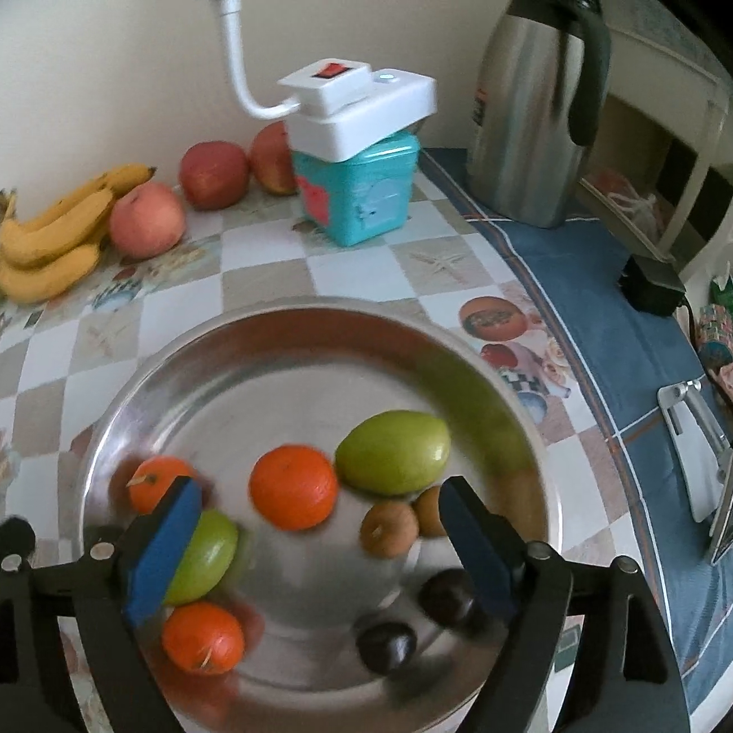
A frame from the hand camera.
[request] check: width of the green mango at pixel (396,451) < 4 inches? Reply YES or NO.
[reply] YES
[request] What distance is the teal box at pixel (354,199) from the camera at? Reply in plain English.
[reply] 8.2 inches or so.
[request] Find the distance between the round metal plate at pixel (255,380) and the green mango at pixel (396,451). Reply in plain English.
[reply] Roughly 3.6 inches.
